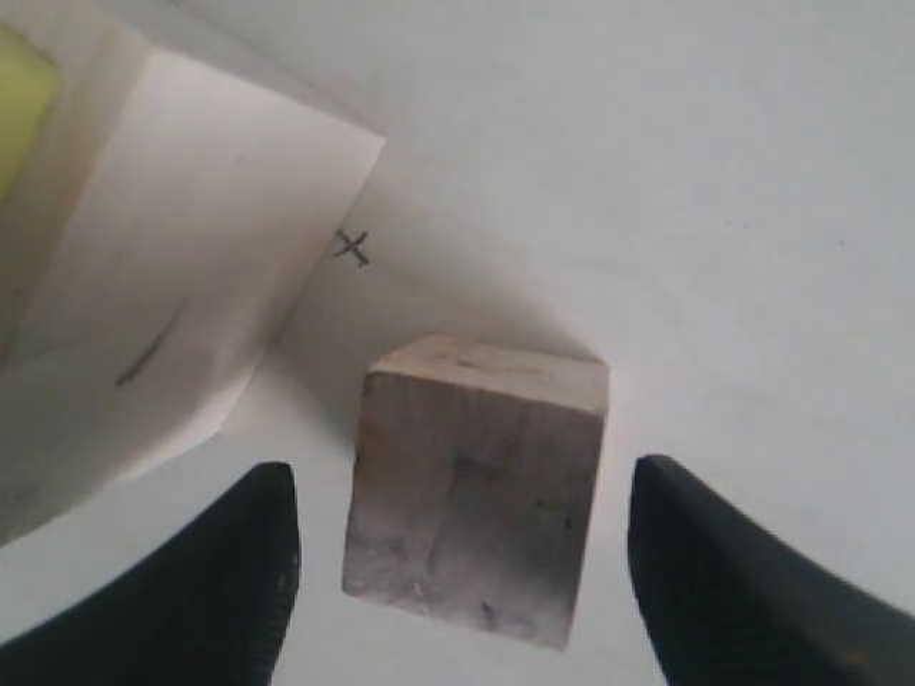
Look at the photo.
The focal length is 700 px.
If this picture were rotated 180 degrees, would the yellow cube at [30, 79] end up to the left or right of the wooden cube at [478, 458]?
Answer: right
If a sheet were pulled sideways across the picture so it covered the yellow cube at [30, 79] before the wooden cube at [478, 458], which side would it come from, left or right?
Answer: left
